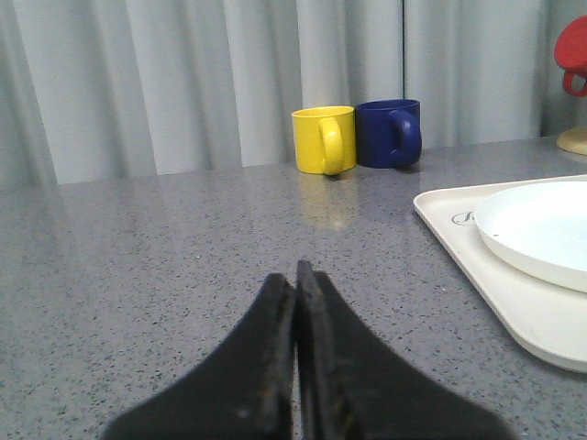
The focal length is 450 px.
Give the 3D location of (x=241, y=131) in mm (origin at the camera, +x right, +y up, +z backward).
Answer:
(-81, 104, -689)

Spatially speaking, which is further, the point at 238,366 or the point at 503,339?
the point at 503,339

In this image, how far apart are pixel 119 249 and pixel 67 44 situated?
37.8cm

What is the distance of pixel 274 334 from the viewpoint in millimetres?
86

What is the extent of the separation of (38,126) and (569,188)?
71.2 cm

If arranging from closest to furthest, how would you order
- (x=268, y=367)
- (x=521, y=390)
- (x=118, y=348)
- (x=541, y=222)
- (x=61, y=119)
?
(x=268, y=367) < (x=521, y=390) < (x=118, y=348) < (x=541, y=222) < (x=61, y=119)

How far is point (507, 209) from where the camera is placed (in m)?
0.41

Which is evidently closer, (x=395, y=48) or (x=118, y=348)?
(x=118, y=348)

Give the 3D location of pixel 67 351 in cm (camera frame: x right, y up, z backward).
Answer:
(-14.4, -9.7, -28.9)

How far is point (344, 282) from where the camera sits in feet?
1.09

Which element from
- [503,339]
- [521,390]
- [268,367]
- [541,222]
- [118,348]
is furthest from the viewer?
[541,222]

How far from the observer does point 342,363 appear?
0.07 metres

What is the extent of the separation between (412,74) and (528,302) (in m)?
0.45

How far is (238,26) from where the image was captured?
64.3 cm

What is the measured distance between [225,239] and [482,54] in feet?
1.56

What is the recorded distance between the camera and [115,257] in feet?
1.39

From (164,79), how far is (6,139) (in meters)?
0.27

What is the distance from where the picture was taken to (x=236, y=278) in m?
0.36

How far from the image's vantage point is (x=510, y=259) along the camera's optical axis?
321 mm

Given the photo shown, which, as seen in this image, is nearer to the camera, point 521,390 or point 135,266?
point 521,390

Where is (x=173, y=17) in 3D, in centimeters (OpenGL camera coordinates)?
(-17.3, 26.1, -65.0)

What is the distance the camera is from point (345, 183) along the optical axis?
569 mm

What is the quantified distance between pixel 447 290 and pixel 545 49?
20.28 inches
